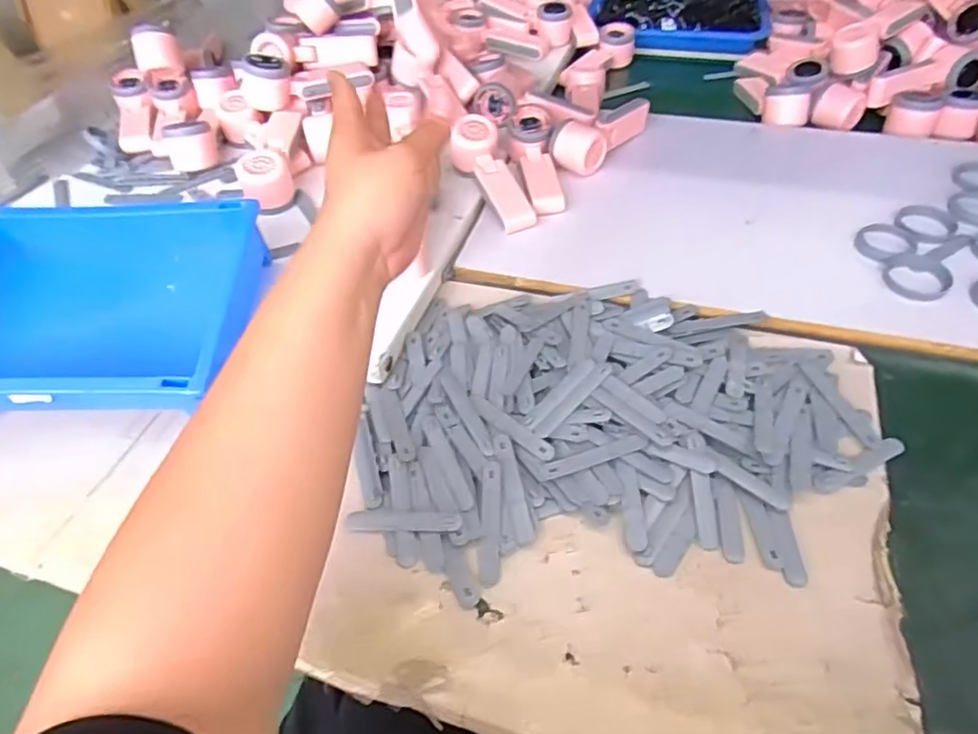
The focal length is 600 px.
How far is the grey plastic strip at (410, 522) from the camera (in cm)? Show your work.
Edges: (345, 520), (462, 522)
Actual span ≈ 9.3 cm
Span in the image = √((462 − 345)² + (522 − 520)²) = 117 px
Depth = focal length × actual span ÷ span in the image = 600 × 9.3 ÷ 117 = 47.7 cm
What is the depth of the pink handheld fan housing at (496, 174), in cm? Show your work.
Edges: (461, 116), (515, 233)
Actual span ≈ 15.3 cm
Span in the image = √((515 − 461)² + (233 − 116)²) = 129 px
Depth = focal length × actual span ÷ span in the image = 600 × 15.3 ÷ 129 = 71.2 cm
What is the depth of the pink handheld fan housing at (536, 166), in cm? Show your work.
Edges: (522, 105), (544, 215)
Actual span ≈ 13.9 cm
Span in the image = √((544 − 522)² + (215 − 105)²) = 112 px
Depth = focal length × actual span ÷ span in the image = 600 × 13.9 ÷ 112 = 74.5 cm
